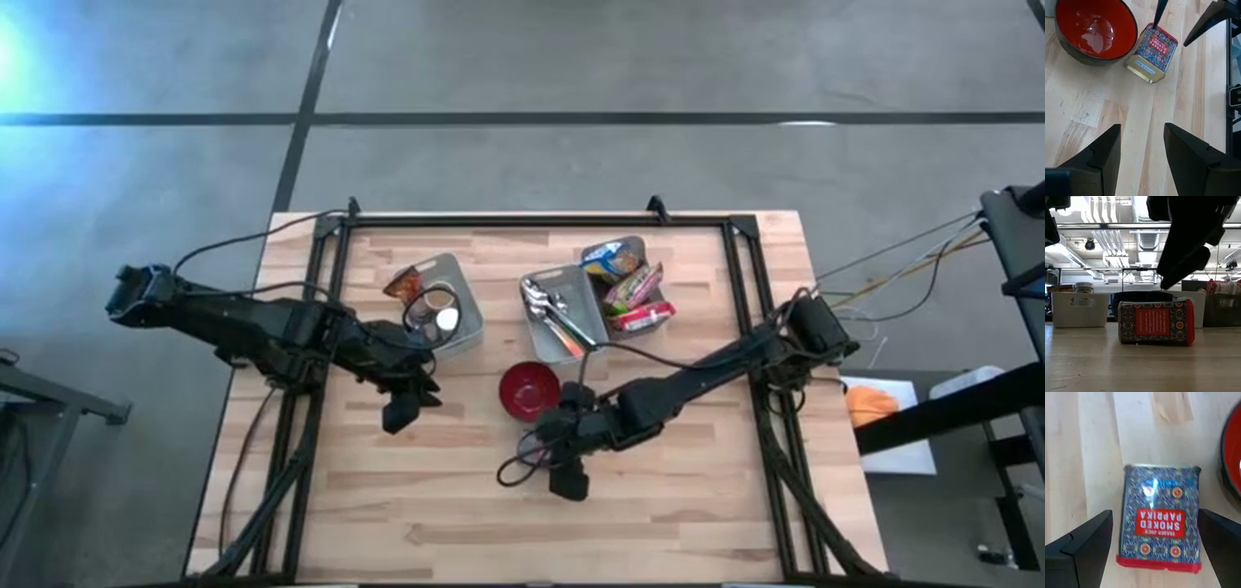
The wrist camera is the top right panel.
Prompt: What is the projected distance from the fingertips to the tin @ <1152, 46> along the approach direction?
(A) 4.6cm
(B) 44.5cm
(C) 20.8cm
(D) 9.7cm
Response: (C) 20.8cm

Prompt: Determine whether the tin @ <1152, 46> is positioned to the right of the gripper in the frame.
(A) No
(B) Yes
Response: (B) Yes

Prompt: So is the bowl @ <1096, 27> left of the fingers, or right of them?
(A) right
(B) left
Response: (B) left

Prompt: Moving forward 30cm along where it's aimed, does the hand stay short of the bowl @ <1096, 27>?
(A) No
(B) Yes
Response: (A) No

